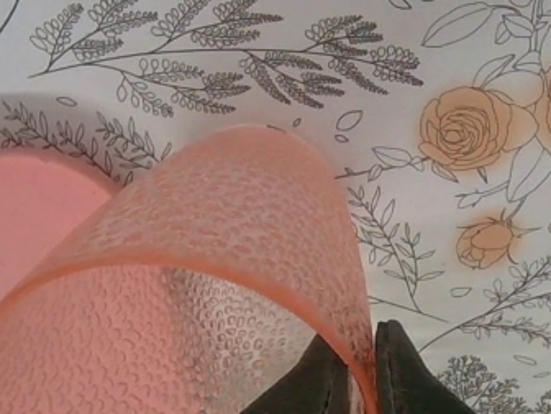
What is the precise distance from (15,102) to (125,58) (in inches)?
1.51

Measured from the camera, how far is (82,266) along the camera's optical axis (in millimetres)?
114

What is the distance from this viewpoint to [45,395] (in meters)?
0.147

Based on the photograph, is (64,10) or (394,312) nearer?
(64,10)

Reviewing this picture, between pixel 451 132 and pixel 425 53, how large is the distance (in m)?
0.025

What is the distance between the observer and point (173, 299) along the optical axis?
226 mm

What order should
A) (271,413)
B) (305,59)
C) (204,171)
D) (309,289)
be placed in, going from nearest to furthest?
(271,413) < (309,289) < (204,171) < (305,59)

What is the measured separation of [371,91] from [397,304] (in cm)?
7.5

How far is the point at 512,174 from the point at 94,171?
129 mm

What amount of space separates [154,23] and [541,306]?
151 mm

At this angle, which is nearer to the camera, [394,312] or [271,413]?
[271,413]

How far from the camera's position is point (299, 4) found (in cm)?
18.0

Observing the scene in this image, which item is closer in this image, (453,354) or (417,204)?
(417,204)

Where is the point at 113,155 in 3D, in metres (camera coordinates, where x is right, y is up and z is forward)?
(-0.049, 0.016, 0.210)

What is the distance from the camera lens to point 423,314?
0.218 m

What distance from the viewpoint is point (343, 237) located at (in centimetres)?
15.6

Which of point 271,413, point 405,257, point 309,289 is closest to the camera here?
point 271,413

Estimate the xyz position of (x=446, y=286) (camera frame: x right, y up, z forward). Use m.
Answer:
(0.058, -0.027, 0.212)

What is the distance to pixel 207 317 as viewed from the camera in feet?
0.758

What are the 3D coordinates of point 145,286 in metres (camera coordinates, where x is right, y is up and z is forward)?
(-0.040, -0.025, 0.210)

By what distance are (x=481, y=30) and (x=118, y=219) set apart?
0.110 m

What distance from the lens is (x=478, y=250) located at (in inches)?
8.02

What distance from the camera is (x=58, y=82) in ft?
0.665
